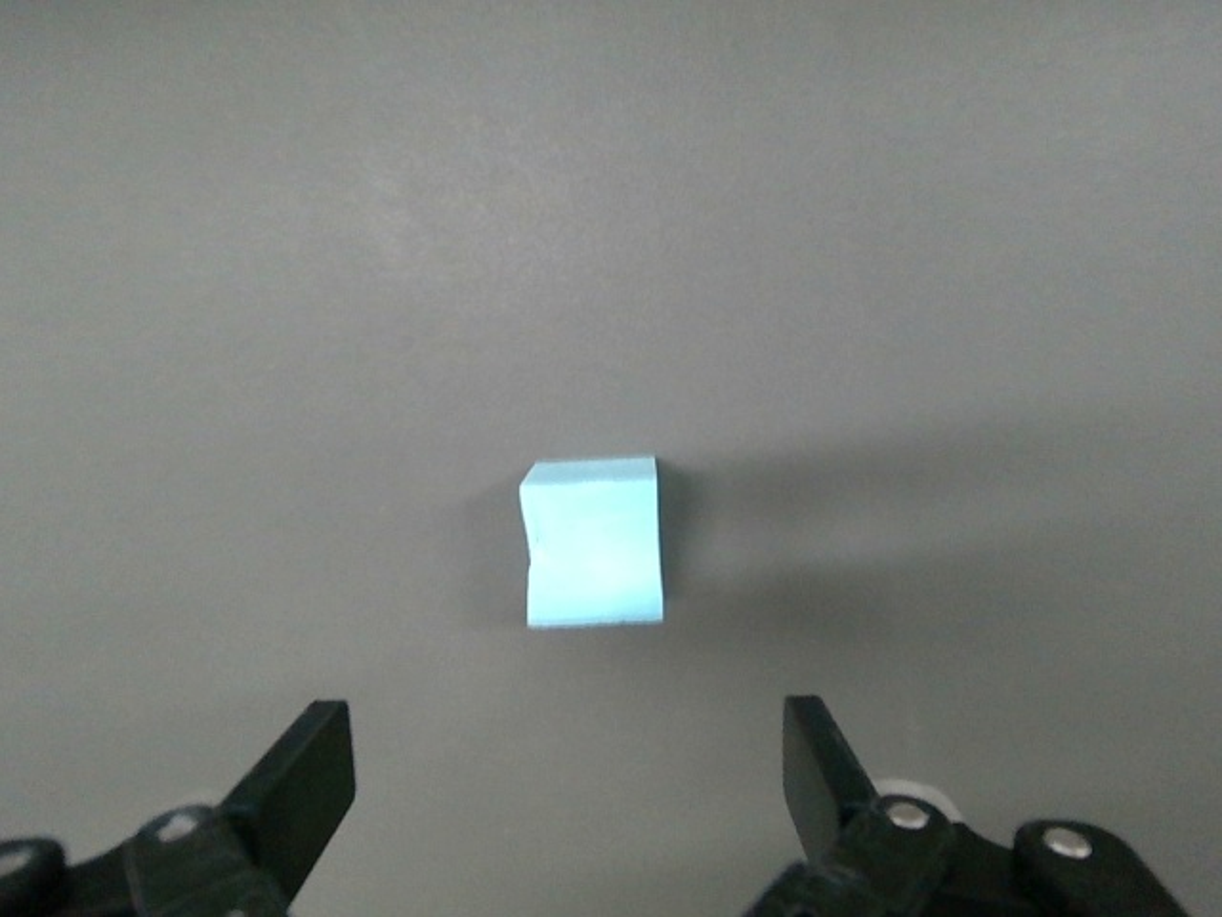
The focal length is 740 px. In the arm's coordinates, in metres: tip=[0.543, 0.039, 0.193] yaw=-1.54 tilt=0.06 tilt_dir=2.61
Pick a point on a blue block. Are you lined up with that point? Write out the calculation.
Blue block: at (587, 511)
Spot straight below the gripper: (601, 577)
Gap right in the image ≈ -0.006 m
Gap up in the image ≈ 0.026 m
Image right, in the arm's axes = (cos(yaw), sin(yaw)) = (cos(-1.54), sin(-1.54)) = (0.031, -1.000)
Image up, in the arm's axes = (-sin(yaw), cos(yaw)) = (1.000, 0.031)
Move = gap right · image right + gap up · image up = -0.006 · (0.031, -1.000) + 0.026 · (1.000, 0.031) = (0.026, 0.007) m
New position = tip + move = (0.543, 0.039) + (0.026, 0.007) = (0.569, 0.046) m
Distance to move = √(0.026² + 0.007²) = 0.027 m
Lined up (within 0.02 m)? 0.027 ≥ 0.02, so no
